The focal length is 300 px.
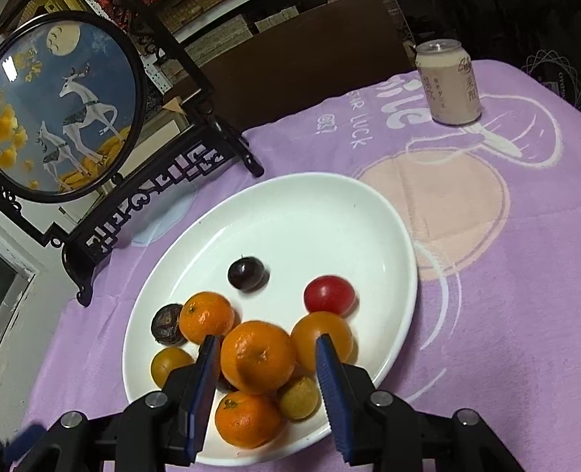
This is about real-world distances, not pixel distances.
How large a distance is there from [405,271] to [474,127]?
0.22 meters

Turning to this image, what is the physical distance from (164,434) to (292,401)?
95 mm

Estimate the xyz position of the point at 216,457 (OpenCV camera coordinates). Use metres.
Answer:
(-0.040, 0.122, 0.128)

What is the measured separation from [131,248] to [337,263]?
390mm

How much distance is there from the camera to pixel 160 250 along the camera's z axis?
15.97 inches

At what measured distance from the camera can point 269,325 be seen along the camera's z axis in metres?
0.15

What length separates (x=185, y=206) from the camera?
1.497 feet

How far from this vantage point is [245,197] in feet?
1.01

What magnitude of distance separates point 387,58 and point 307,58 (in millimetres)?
267

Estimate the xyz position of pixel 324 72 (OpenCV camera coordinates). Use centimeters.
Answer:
(12.3, -56.1, 90.5)

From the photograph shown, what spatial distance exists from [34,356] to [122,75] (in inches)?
48.66

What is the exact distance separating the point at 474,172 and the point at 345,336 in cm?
18.9

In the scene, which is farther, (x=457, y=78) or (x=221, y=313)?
(x=457, y=78)

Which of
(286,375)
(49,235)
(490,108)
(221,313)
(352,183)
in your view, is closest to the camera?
(286,375)

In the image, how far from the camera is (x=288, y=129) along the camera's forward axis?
1.512ft

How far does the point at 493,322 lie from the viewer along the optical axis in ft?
0.47

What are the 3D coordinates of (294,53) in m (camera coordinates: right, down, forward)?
(0.024, -0.622, 0.879)

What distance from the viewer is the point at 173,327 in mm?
232

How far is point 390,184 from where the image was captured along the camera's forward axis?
0.27 meters

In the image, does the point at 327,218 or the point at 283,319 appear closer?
the point at 283,319

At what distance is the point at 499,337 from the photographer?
0.13 m

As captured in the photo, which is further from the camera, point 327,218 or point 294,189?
point 294,189

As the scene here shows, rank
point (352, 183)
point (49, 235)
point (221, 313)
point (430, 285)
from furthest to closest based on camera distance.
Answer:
point (49, 235)
point (352, 183)
point (221, 313)
point (430, 285)
